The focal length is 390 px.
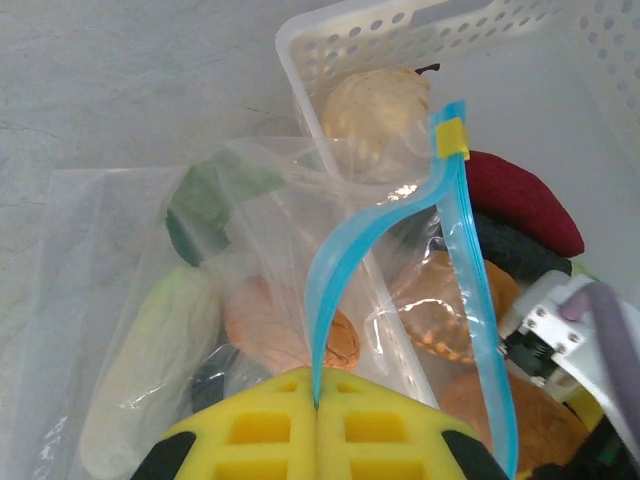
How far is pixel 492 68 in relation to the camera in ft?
1.033

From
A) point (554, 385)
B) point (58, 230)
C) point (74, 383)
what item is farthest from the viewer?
point (58, 230)

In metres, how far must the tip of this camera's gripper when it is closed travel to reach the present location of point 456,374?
0.172

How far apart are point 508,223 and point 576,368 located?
131 mm

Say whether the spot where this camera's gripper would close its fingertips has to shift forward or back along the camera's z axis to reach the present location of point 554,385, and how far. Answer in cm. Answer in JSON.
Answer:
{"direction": "forward", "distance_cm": 8.0}

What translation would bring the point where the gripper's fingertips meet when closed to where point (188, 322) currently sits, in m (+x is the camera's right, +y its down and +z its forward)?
(-0.074, 0.012, 0.136)

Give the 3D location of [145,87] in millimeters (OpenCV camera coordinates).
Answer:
(-132, -120, 304)

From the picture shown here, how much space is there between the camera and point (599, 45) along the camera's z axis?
303mm

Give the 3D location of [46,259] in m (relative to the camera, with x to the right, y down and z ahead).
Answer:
(-0.190, 0.013, 0.275)

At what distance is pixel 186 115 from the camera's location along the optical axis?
0.301 meters

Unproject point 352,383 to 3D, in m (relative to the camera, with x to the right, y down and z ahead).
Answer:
(0.008, 0.029, 0.081)

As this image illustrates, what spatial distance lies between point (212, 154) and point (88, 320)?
0.144 meters

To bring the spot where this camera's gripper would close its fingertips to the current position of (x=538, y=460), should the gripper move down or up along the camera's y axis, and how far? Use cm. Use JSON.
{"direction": "down", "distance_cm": 7.8}

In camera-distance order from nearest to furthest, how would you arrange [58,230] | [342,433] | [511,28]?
[342,433] → [58,230] → [511,28]

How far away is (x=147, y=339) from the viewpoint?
8.87 inches

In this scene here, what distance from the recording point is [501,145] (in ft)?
0.989

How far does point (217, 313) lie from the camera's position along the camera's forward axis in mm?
237

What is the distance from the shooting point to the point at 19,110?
0.976 feet

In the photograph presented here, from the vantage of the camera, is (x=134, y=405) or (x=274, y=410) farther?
(x=134, y=405)

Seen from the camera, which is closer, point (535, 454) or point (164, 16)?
point (535, 454)

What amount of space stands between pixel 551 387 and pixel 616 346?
0.033 m

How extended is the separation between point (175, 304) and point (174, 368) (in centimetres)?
3.7

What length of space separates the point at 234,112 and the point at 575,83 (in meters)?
0.275

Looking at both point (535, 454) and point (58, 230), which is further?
point (58, 230)

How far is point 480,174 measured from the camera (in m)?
0.259

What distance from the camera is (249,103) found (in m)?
0.304

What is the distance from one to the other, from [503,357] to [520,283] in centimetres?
10.3
